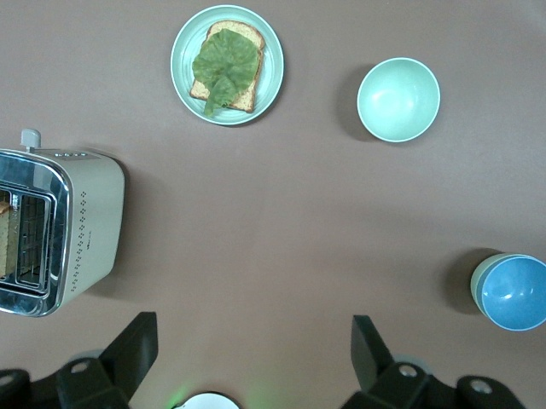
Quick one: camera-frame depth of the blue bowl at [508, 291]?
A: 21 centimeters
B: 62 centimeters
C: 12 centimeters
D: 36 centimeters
B
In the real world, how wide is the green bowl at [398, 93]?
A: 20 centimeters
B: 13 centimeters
B
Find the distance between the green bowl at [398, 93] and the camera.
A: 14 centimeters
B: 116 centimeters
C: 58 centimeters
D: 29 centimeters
C
